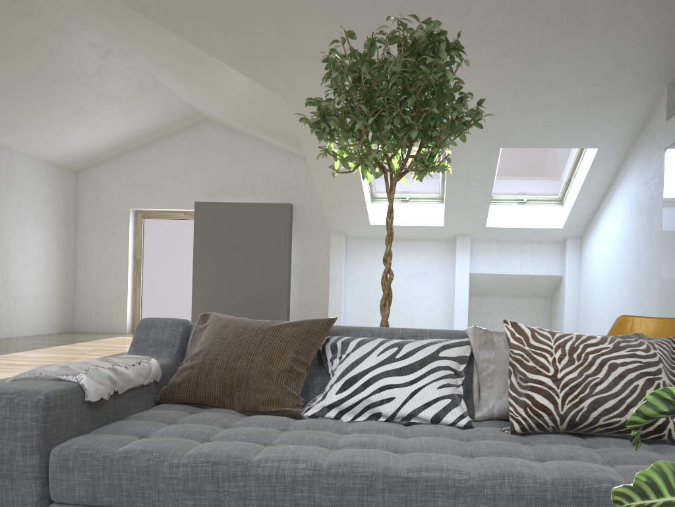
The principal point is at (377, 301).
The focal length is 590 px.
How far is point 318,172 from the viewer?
7.22 m

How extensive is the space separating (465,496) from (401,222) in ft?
23.6

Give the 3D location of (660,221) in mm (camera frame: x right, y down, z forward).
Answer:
(2656, -758, 5506)

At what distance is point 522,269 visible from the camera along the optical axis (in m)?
8.57

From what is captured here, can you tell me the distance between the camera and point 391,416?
1.82 m

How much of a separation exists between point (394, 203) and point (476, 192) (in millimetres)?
1385

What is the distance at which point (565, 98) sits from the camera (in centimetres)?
571

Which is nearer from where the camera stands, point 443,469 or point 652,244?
point 443,469

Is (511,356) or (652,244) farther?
(652,244)

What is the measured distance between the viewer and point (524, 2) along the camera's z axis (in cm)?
471

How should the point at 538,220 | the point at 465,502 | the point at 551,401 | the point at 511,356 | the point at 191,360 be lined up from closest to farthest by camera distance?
1. the point at 465,502
2. the point at 551,401
3. the point at 511,356
4. the point at 191,360
5. the point at 538,220

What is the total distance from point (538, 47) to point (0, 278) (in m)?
7.86

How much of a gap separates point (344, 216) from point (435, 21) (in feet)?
18.8

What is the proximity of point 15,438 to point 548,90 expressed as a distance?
542 cm

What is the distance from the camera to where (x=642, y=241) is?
5.96 m

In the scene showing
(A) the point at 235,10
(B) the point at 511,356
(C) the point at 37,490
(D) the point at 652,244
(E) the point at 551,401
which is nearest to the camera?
(C) the point at 37,490

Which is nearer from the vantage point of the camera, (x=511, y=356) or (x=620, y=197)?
(x=511, y=356)

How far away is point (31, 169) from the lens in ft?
29.6

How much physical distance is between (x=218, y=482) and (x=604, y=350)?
1.16 m

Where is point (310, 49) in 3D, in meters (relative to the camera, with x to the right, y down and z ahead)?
(-0.61, -2.30, 5.34)

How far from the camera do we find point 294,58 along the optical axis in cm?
545

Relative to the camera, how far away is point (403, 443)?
1.61 meters

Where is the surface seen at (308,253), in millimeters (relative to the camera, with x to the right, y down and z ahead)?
(-1153, -804, 9751)
